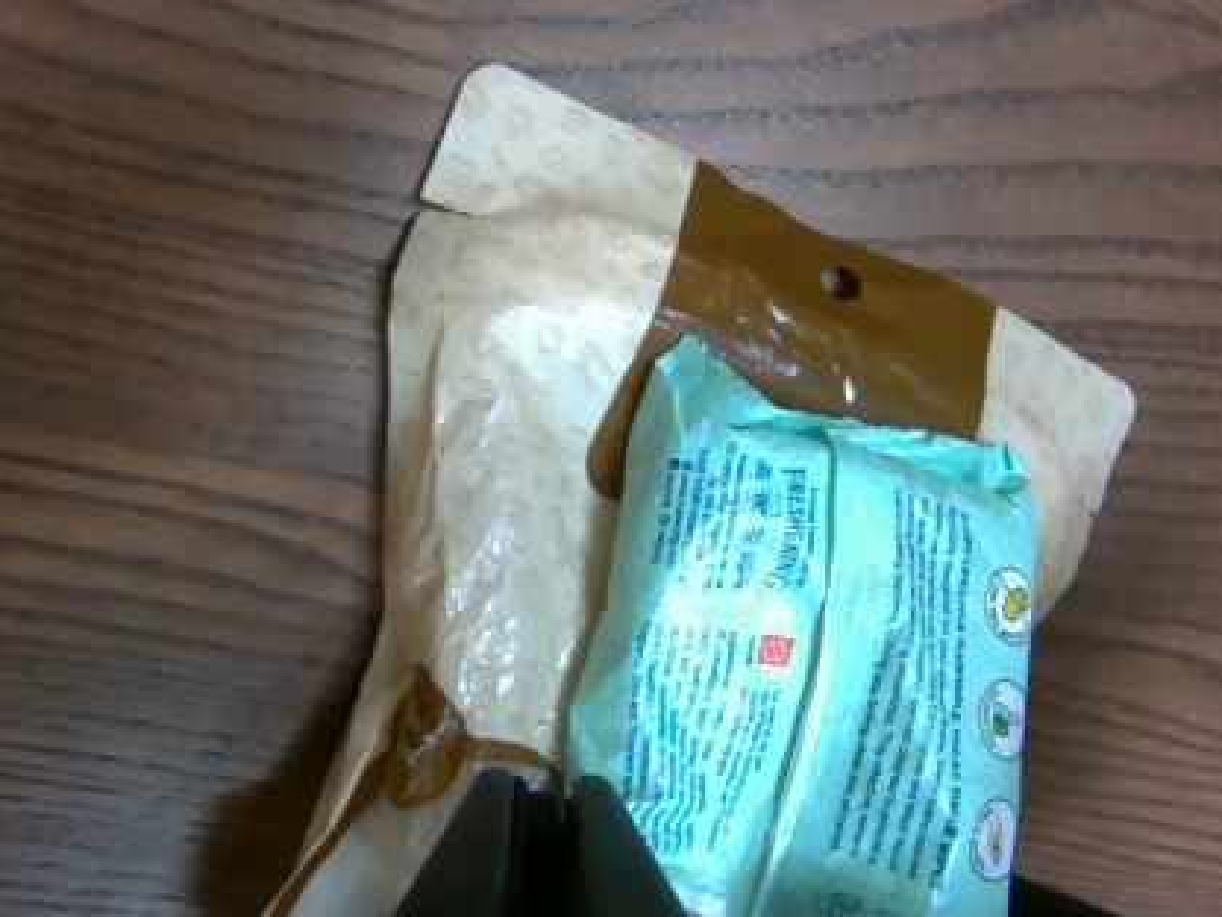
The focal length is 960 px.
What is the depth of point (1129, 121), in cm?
19.1
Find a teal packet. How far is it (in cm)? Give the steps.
Pixel: (803, 700)
Opposite edges: (589, 657), (1023, 710)
Apparent size = sqrt((1023 - 589)**2 + (710 - 657)**2) = 437 px
Physical size ~ 7.3 cm
Distance = focal length * physical size / apparent size = 960 * 7.3 / 437 = 16.0 cm
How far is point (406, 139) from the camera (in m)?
0.165
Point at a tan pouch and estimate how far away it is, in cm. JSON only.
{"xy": [606, 251], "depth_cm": 16.0}
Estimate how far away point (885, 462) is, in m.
0.157
